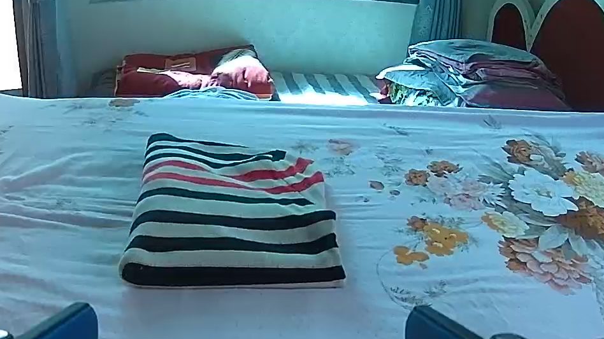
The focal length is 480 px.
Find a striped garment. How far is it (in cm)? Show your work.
Pixel: (234, 222)
Opposite edges: (133, 210), (333, 210)
Apparent size = 333 - 133 = 200 px
Physical size ~ 20.8 cm
Distance from the camera = focal length * physical size / apparent size = 480 * 20.8 / 200 = 49.9 cm
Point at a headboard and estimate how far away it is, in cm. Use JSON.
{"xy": [583, 44], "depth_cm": 143.9}
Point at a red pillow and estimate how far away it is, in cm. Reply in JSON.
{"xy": [195, 73], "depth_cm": 190.1}
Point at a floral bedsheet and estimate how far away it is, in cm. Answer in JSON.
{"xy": [499, 299], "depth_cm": 42.8}
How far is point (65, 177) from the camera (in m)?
0.627
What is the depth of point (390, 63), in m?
2.248
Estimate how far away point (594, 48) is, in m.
1.386
